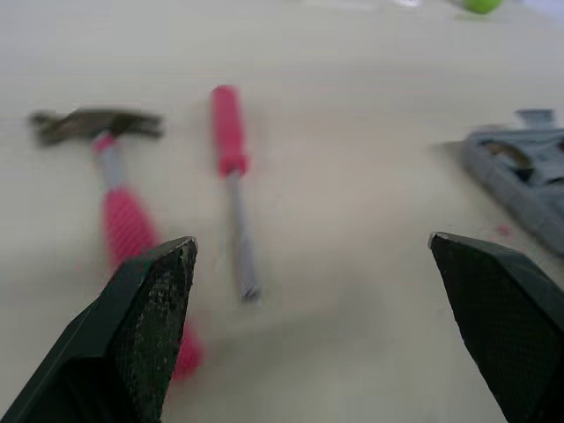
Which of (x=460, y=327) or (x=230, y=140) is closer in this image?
(x=460, y=327)

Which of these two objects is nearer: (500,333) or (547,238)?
(500,333)

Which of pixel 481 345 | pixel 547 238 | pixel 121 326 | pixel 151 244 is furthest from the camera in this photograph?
pixel 547 238

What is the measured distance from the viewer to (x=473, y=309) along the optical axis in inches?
3.26

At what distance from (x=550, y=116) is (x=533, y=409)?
42.5 cm

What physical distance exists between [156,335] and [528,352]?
0.07 m

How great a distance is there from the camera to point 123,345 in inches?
2.33

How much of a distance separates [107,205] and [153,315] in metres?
0.12

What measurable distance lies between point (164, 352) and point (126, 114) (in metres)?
0.20

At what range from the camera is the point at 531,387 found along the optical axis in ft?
0.21

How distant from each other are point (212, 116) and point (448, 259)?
20.4 centimetres

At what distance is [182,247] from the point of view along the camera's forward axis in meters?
0.09

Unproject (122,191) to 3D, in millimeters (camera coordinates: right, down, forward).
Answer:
(-84, -12, 178)

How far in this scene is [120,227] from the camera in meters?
0.16

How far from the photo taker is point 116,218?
6.38 inches

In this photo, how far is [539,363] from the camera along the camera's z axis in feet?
0.20

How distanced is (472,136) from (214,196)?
0.22 metres

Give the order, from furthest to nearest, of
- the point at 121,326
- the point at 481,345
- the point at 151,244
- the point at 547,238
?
the point at 547,238, the point at 151,244, the point at 481,345, the point at 121,326

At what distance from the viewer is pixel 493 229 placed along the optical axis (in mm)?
230

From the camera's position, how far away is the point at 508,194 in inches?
9.68

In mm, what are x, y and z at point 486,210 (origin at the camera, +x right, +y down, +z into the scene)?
(143, -3, 244)

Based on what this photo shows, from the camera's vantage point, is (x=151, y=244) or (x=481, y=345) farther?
(x=151, y=244)

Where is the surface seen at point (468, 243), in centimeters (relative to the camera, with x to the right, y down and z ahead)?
(4.6, 0.7, 8.7)
